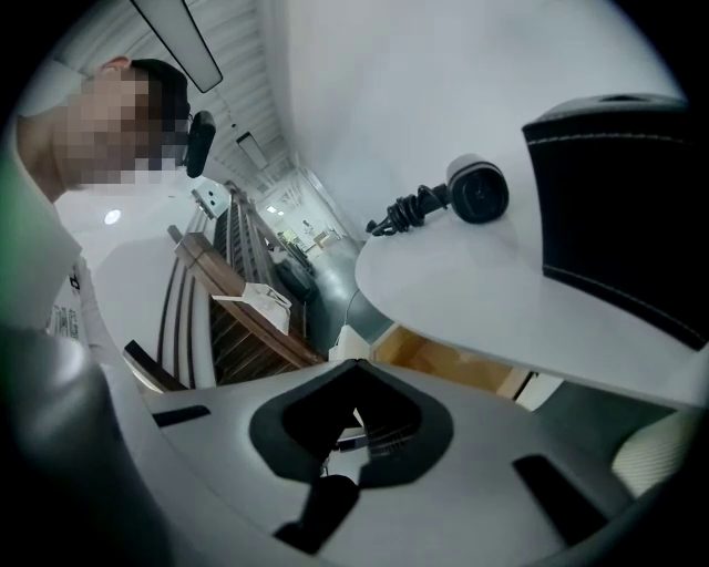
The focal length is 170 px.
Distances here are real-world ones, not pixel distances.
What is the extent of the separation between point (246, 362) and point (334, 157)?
7.809ft

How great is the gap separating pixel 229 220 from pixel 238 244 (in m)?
0.398

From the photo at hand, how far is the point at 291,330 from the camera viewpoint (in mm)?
1113

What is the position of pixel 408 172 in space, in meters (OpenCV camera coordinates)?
(0.304, -0.621, 0.840)

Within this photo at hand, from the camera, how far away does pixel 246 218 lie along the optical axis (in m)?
2.133

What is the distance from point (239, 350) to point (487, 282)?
2173 mm

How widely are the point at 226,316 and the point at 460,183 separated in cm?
249.8

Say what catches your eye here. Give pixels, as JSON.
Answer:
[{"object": "drawer", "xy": [444, 361]}]

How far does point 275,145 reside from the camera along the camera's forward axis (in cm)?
248.0

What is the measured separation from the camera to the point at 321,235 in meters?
4.845

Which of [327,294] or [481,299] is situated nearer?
[481,299]

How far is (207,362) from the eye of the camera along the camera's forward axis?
144.0 centimetres

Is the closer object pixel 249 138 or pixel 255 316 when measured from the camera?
pixel 255 316

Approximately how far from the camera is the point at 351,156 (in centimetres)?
121.4

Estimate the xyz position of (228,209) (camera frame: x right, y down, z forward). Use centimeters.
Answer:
(-157.9, -87.9, 170.4)

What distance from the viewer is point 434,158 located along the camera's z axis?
0.615 metres

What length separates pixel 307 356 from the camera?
1.111 metres

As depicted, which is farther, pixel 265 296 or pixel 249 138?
pixel 249 138
